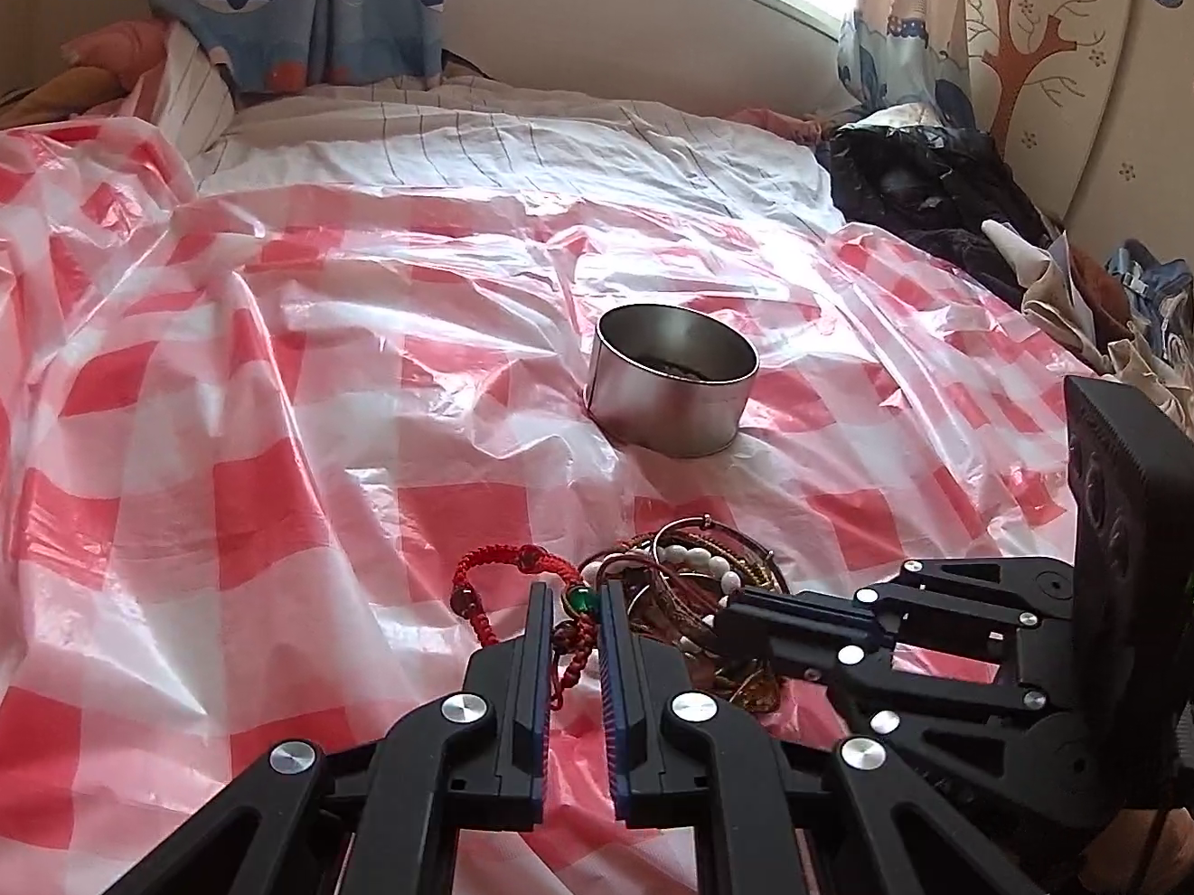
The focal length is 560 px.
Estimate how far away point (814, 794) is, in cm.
6.5
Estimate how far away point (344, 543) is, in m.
0.201
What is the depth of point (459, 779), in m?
0.070
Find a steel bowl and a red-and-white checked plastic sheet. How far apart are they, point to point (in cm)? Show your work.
Steel bowl: pixel (669, 382), depth ≈ 28.1 cm
Red-and-white checked plastic sheet: pixel (176, 464), depth ≈ 20.1 cm
Difference across the image ≈ 22.7 cm
Depth difference = 28.1 - 20.1 = 8.0 cm
Distance = sqrt(difference across the image^2 + depth difference^2) = sqrt(22.7^2 + 8.0^2) = 24.1 cm
